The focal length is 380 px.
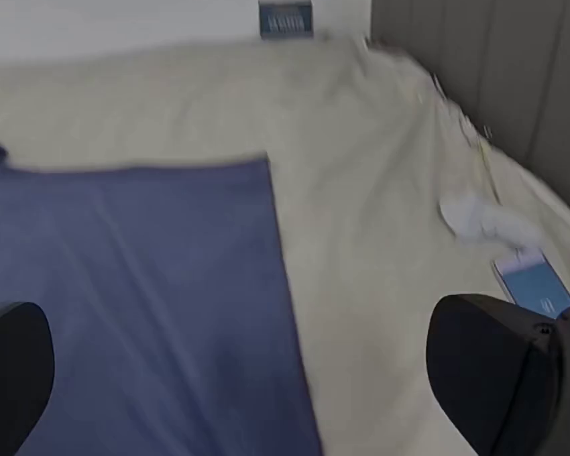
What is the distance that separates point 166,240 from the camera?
437 millimetres

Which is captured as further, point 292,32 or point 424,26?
point 292,32

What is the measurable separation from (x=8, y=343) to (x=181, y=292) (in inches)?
12.55

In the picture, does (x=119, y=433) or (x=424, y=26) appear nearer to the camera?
(x=119, y=433)

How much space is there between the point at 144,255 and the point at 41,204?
190mm

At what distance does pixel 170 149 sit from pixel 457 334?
0.560 meters

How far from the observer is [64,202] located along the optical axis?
0.469 metres

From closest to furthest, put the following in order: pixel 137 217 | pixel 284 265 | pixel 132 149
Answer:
1. pixel 284 265
2. pixel 137 217
3. pixel 132 149

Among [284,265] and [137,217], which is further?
[137,217]

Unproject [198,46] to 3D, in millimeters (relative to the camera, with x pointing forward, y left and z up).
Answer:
(1028, 260, 537)

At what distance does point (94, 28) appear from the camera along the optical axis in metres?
1.023

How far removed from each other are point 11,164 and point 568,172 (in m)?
0.834

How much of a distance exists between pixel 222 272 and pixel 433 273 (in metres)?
0.225

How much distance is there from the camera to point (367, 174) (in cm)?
51.8

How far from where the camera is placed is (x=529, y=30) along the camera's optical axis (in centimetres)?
41.8

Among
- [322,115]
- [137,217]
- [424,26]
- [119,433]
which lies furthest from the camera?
[424,26]

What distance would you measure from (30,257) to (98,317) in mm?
132

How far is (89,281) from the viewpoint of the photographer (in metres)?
0.382

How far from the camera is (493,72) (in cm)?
52.1

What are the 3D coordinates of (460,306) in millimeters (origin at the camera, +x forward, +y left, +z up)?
(93, -45, -22)

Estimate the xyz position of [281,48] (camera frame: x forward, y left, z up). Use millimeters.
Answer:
(985, 3, 498)

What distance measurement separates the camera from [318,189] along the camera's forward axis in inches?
19.72

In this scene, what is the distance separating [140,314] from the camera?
362 mm
